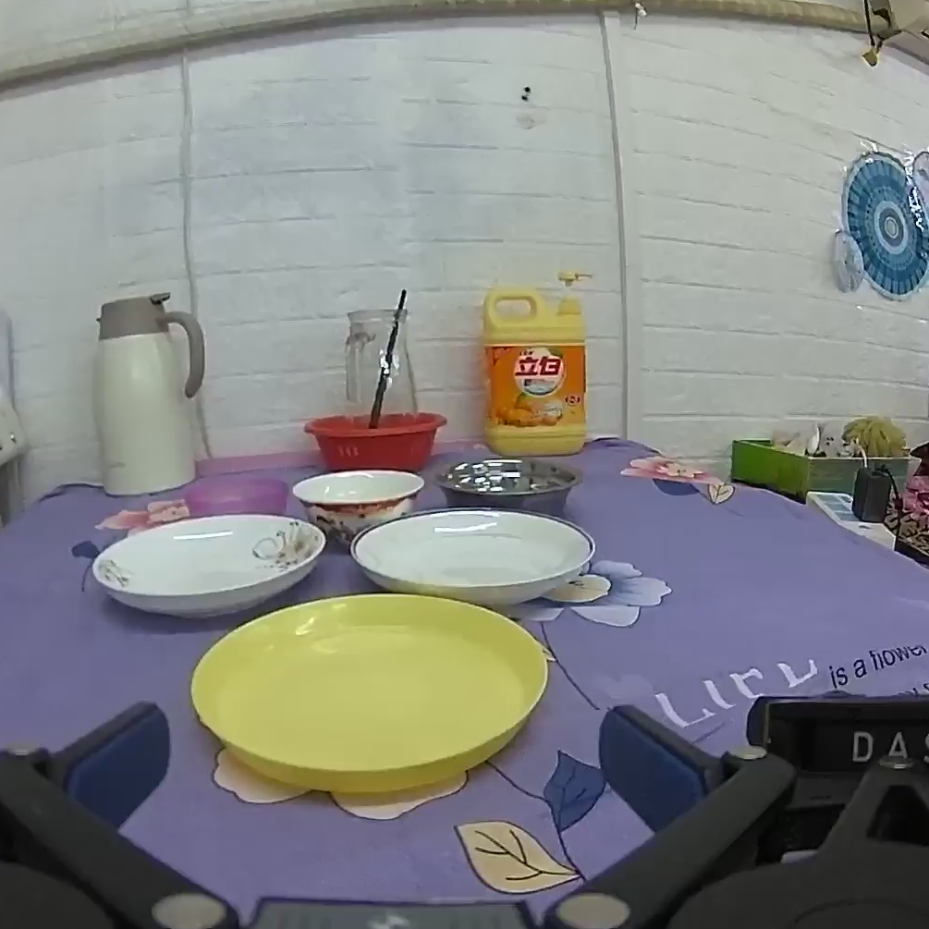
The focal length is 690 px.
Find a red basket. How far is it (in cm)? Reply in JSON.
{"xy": [401, 445], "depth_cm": 83.6}
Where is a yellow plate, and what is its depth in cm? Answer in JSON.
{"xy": [371, 690], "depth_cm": 35.6}
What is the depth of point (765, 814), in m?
0.076
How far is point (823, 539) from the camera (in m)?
0.538
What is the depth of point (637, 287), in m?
1.003
